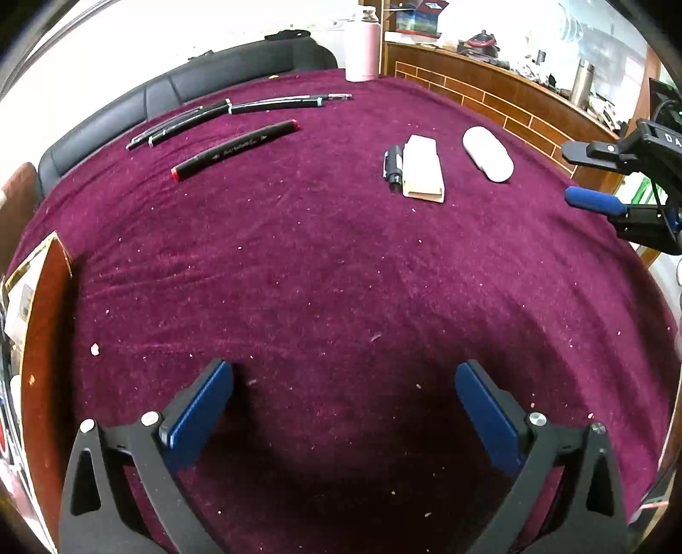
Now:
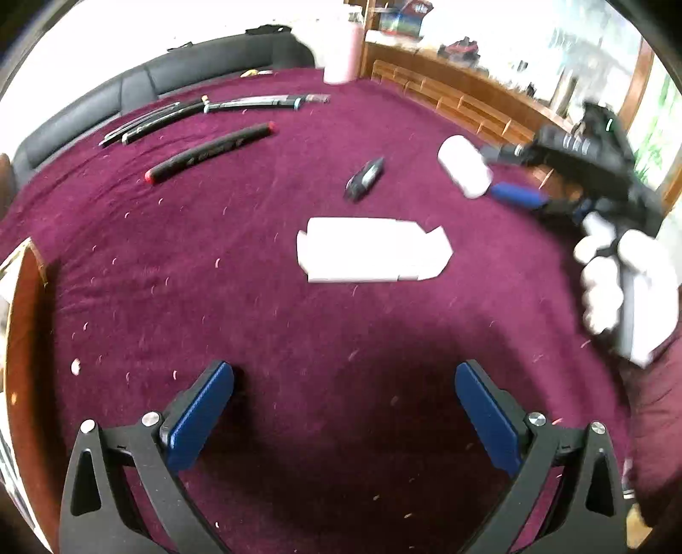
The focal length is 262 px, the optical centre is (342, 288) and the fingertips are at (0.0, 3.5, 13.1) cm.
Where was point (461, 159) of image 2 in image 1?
[485, 147]
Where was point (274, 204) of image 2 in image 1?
[298, 194]
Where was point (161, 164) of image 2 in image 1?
[186, 161]
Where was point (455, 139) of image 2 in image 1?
[478, 129]
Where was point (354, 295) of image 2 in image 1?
[377, 277]
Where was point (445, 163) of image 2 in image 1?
[469, 150]
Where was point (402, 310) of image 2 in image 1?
[426, 293]
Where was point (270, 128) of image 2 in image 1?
[293, 125]
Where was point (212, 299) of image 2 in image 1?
[233, 283]
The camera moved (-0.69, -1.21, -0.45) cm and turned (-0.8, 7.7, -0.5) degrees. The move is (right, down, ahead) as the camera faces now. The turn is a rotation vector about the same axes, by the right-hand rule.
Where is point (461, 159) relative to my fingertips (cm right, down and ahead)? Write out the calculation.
Same point in image 1: (485, 147)
Lens distortion: too large to triangulate
Estimated depth ≈ 21.8 cm
Right of the camera ≈ 11.9 cm
Down from the camera ≈ -12.9 cm
Offset = (right, down, depth) - fingertips = (11.9, -12.9, 21.8) - (0.0, 3.5, 13.1) = (11.9, -16.4, 8.7) cm
Between the fingers? no
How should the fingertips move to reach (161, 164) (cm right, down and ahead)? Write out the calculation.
Same point in image 1: (186, 161)
Lens distortion: too large to triangulate
Estimated depth ≈ 18.9 cm
Right of the camera ≈ -17.6 cm
Down from the camera ≈ -12.1 cm
Offset = (right, down, depth) - fingertips = (-17.6, -12.1, 18.9) - (0.0, 3.5, 13.1) = (-17.6, -15.6, 5.8) cm
Between the fingers? no
